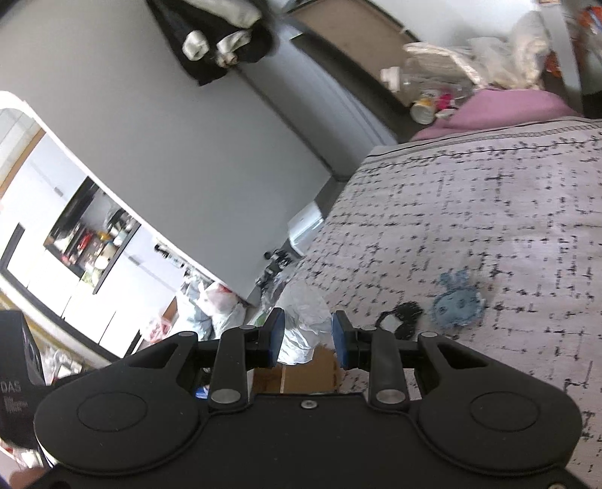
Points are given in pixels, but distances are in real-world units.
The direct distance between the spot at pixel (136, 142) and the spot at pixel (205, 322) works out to 106 centimetres.
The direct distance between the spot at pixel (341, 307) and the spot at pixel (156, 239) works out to 141 centimetres.
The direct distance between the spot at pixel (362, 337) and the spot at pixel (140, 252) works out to 251 centimetres.
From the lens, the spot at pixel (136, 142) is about 106 centimetres away.
